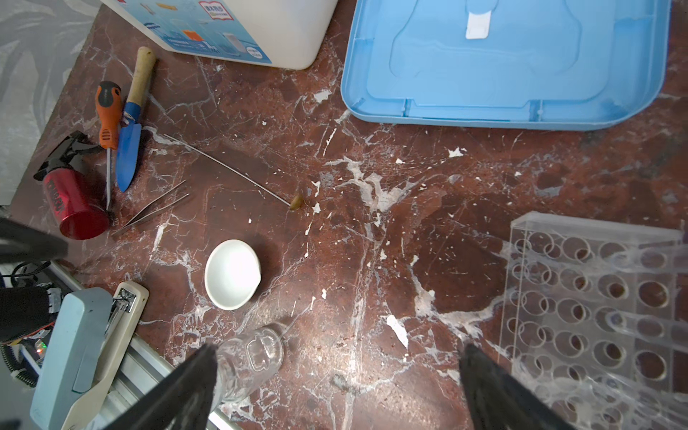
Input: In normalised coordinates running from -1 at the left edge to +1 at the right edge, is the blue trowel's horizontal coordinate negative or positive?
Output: negative
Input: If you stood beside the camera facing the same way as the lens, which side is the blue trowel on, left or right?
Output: left
